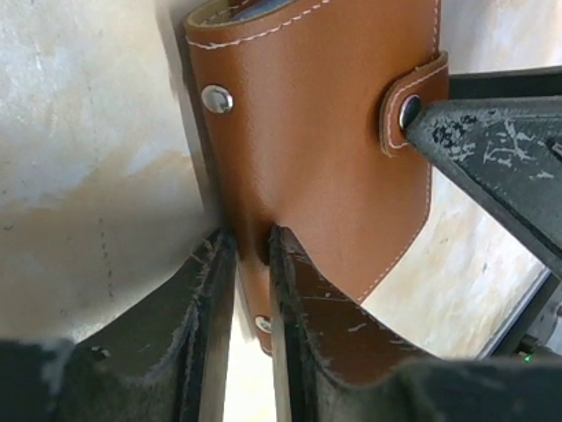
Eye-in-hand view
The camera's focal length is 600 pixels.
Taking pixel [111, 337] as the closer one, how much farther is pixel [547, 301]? 37.2 centimetres
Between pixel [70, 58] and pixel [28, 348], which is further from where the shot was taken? Pixel [70, 58]
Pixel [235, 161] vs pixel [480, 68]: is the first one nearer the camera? Yes
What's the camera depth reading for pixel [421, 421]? 3.4 centimetres
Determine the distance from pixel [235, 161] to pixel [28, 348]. 9.9 centimetres
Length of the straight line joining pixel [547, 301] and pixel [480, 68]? 27.2 centimetres
